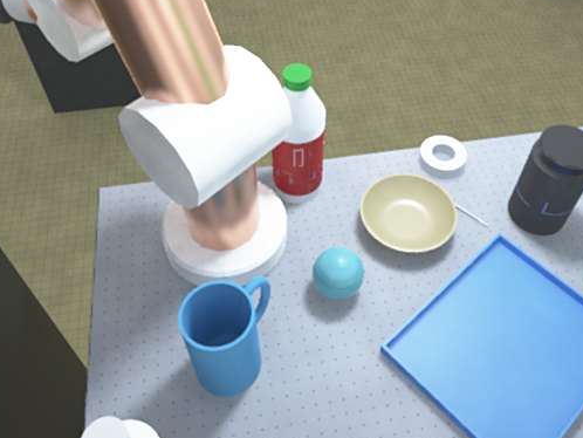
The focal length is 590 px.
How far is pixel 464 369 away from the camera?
608mm

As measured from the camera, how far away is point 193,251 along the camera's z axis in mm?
658

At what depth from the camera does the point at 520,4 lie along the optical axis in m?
2.072

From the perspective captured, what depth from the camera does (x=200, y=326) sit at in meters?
0.592

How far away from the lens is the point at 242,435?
22.84 inches

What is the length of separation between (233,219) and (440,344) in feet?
0.831

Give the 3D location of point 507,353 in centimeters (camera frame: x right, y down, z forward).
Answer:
(22.5, 14.0, 61.7)

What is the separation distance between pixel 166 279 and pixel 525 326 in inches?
15.60

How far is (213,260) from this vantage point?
2.135 ft

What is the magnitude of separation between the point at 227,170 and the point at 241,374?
193 millimetres

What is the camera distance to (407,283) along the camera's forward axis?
669mm

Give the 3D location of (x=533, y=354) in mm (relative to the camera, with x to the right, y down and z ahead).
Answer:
(252, 141, 616)

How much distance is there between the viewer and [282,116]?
1.790 feet

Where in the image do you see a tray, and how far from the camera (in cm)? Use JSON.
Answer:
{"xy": [508, 355], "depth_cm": 61.5}

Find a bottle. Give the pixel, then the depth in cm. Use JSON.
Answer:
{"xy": [302, 141], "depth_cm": 64.5}
